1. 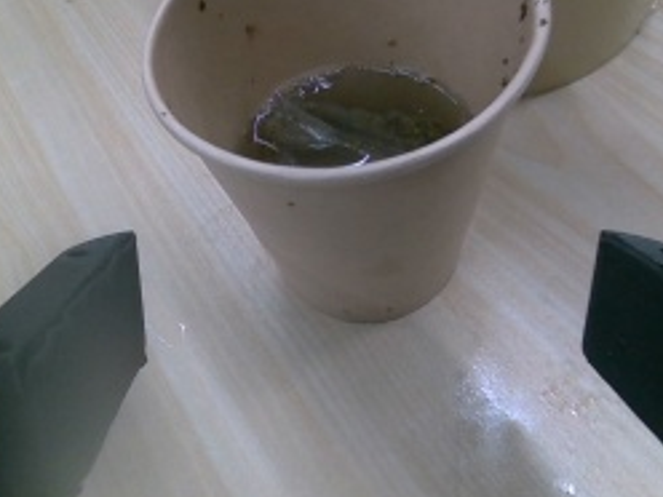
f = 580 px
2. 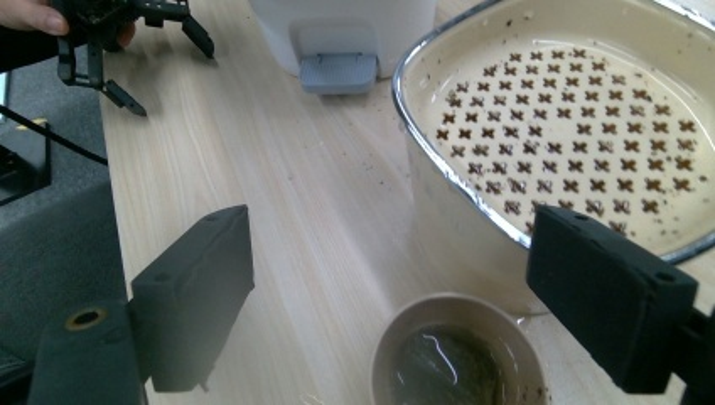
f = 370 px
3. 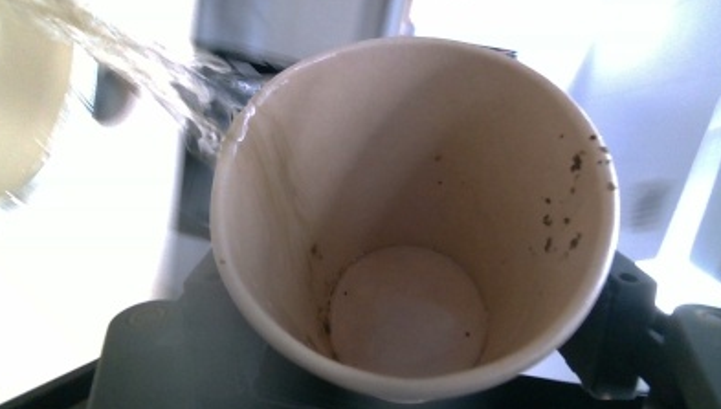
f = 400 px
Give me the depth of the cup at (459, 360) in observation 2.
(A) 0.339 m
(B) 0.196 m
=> (B) 0.196 m
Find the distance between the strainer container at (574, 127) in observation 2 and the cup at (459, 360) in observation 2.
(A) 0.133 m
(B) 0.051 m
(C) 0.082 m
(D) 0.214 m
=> (A) 0.133 m
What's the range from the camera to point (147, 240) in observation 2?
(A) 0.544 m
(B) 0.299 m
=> (B) 0.299 m
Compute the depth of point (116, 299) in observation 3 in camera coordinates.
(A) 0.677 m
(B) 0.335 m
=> (B) 0.335 m
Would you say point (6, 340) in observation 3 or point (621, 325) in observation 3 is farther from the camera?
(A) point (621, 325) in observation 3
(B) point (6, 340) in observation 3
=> (B) point (6, 340) in observation 3
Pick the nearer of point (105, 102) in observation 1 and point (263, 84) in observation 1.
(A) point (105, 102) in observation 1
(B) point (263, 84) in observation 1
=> (B) point (263, 84) in observation 1
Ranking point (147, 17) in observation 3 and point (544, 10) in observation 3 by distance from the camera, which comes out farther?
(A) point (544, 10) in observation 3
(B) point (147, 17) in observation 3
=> (A) point (544, 10) in observation 3
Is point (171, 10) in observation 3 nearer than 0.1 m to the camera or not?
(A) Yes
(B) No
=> (B) No
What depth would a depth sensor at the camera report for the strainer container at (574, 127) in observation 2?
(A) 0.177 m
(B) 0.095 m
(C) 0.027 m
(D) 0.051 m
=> (A) 0.177 m
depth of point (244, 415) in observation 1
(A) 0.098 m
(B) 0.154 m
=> (B) 0.154 m
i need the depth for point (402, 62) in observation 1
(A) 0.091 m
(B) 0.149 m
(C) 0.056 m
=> (B) 0.149 m
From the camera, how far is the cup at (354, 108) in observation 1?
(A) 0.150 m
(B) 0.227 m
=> (A) 0.150 m
